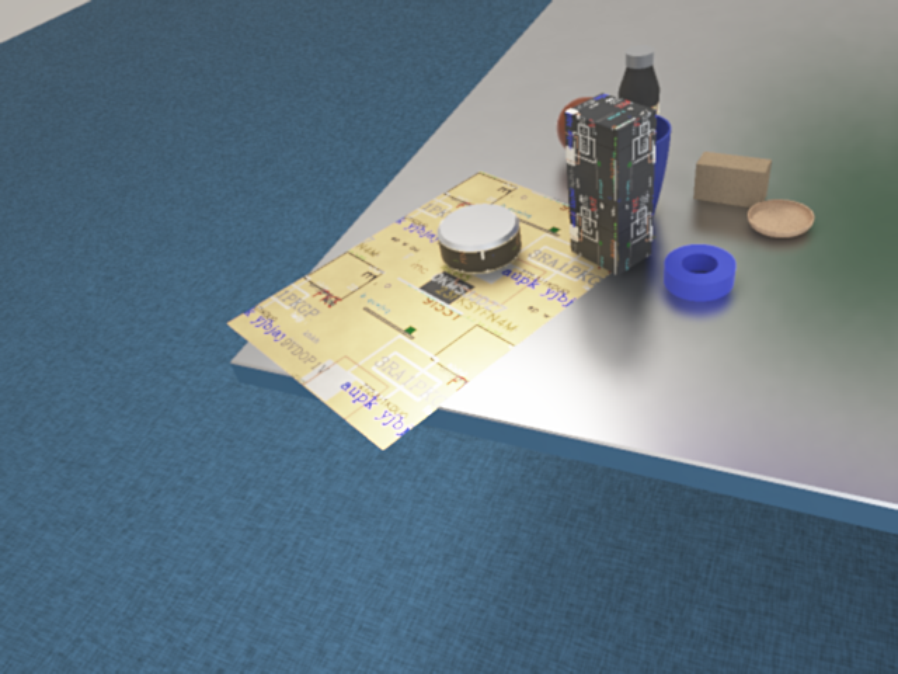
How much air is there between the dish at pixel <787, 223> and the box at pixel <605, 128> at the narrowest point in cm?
10.3
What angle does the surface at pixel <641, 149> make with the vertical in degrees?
0
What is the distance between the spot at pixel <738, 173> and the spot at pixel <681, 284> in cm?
16.7
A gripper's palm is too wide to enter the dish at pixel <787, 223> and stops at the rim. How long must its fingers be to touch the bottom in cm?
0.8
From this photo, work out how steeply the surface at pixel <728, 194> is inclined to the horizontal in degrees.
90
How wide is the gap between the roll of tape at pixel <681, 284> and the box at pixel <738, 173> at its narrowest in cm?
10.4
